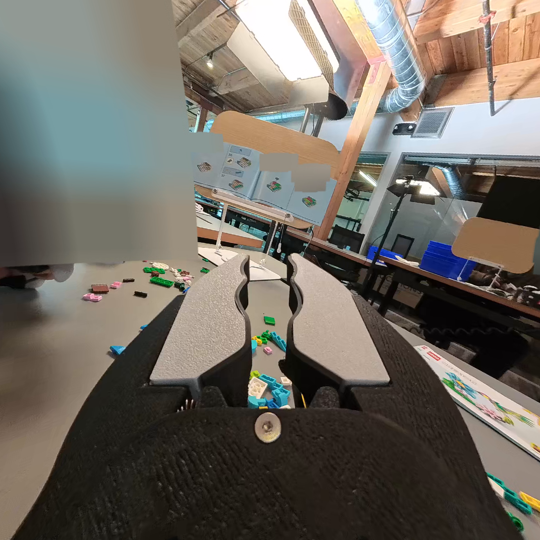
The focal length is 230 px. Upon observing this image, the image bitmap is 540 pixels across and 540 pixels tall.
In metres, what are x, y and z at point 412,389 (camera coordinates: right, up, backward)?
(0.038, -0.032, -0.060)

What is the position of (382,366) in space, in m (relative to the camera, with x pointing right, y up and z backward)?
(0.033, -0.028, -0.066)

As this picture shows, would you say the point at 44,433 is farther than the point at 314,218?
No

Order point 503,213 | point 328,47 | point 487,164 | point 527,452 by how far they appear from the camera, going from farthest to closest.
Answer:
1. point 487,164
2. point 503,213
3. point 328,47
4. point 527,452

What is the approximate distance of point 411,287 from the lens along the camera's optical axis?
1.51 m

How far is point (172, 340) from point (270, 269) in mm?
631

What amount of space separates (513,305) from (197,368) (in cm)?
164.7

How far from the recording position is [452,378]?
0.36 metres

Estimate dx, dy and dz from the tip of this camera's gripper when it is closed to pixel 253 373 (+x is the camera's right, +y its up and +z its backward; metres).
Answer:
(-0.017, -0.116, -0.088)

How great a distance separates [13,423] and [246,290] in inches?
6.41

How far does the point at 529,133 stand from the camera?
263.8 cm

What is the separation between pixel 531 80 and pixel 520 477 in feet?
14.27

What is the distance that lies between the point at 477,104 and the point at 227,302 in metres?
4.53

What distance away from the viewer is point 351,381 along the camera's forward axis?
0.204ft

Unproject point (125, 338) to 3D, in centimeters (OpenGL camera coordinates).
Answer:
(-14.3, -6.8, -22.4)

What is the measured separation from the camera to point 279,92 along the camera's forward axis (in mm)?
821

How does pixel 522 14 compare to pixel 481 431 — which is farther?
pixel 522 14

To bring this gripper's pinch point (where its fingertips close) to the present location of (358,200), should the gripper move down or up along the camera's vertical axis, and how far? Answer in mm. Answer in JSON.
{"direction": "up", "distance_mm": 1334}

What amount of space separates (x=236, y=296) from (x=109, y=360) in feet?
0.57

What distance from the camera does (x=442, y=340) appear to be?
1.48 meters

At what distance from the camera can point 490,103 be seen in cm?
267.8

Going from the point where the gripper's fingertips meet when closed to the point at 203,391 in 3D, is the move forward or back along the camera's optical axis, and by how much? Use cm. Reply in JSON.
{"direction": "back", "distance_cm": 8.4}

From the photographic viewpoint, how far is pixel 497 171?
293.7cm

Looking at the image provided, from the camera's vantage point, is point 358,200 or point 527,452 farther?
point 358,200

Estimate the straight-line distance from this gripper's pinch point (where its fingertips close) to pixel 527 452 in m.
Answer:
0.38

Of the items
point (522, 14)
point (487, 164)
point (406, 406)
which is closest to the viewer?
point (406, 406)

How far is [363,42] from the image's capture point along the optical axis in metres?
2.43
